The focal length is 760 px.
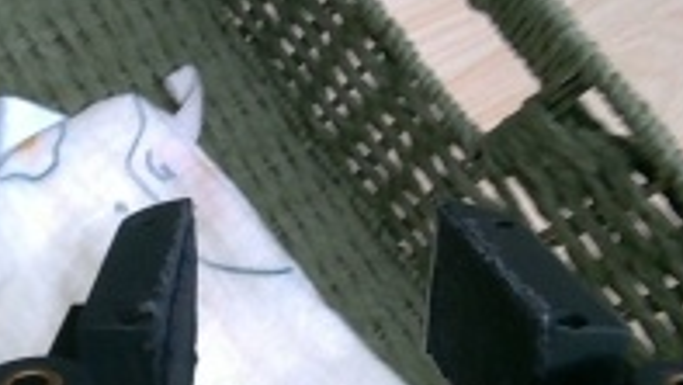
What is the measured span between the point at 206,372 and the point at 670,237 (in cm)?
12.6

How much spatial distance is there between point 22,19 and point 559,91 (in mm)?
178

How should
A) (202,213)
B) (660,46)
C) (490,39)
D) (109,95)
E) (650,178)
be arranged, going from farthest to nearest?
1. (660,46)
2. (490,39)
3. (109,95)
4. (202,213)
5. (650,178)

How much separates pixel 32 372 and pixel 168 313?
0.61 inches

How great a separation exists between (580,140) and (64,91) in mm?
163

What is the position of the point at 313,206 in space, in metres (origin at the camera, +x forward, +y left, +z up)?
(0.268, 0.011, -0.005)

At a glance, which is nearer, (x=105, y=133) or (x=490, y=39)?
(x=105, y=133)

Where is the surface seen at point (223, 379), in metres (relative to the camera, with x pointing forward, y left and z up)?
(0.214, 0.034, -0.054)

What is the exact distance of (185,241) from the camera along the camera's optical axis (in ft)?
0.315

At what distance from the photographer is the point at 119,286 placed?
8.0 cm

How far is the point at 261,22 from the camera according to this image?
0.884 feet

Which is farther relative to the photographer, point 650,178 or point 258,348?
point 258,348

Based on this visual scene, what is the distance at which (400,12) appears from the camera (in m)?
0.331

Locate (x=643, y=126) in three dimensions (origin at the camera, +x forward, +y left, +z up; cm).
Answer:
(18.0, -6.7, 1.5)

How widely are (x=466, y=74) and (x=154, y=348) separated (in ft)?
0.909

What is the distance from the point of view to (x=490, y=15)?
0.195 meters

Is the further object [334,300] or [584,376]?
[334,300]

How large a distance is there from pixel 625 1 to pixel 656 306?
0.813 ft

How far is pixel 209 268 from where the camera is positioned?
0.734ft

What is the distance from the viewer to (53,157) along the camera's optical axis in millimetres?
212

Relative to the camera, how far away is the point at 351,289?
260mm

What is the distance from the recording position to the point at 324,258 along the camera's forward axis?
261mm

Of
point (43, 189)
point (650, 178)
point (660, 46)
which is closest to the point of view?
point (650, 178)
